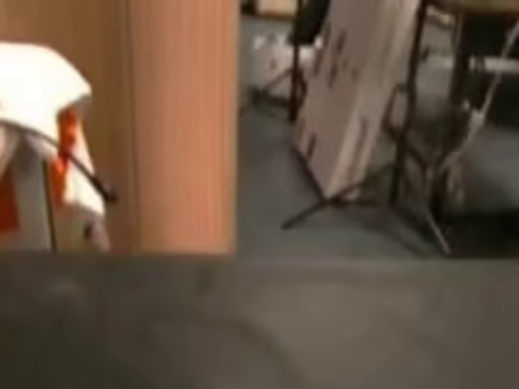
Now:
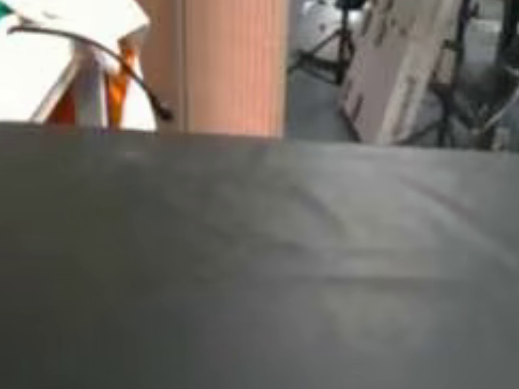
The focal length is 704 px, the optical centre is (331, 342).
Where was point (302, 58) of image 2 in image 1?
[254, 97]
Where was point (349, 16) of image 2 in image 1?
[300, 53]
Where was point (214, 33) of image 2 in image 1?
[162, 86]
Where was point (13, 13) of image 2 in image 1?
out of view
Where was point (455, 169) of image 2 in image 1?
[418, 287]
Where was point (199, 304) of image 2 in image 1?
out of view
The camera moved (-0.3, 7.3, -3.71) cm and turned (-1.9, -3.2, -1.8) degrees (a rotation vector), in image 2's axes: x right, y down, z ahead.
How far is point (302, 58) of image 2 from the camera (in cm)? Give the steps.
Same point in image 1: (254, 97)
Lens distortion: small
Without the rotation = (254, 97) rotated by (1.9, 3.2, 1.8) degrees = (301, 70)
Shift in y = 70 − 58 = 12 px
Pixels from centre = 70 − 342 = -272 px
Depth = (focal length × move down − pixels from centre × move ahead) / shift = (704 × 7.3 − (-272) × (-3.71)) / 12 = (5139.2 − 1009.12) / 12 = 4130.08 / 12 = 344.2 cm
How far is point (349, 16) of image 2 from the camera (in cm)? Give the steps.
Same point in image 1: (300, 53)
Lens distortion: small
Without the rotation = (300, 53) rotated by (1.9, 3.2, 1.8) degrees = (349, 25)
Shift in y = 25 − 16 = 9 px, too small to triangulate
Depth ≈ 338.7 cm
